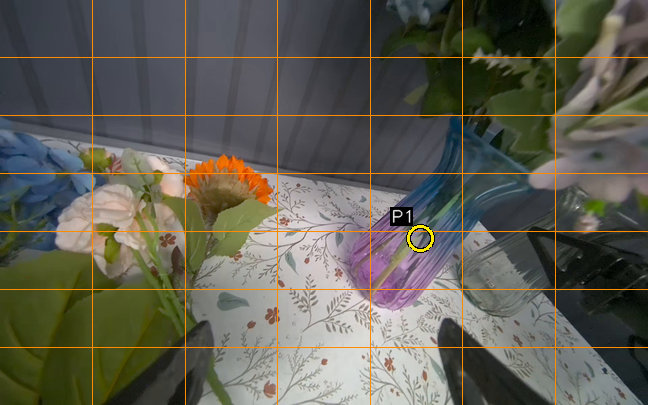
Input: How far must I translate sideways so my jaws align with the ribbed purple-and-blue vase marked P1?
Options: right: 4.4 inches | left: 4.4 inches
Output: right: 4.4 inches
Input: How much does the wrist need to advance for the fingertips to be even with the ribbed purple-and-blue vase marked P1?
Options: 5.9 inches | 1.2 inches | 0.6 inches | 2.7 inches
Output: 5.9 inches
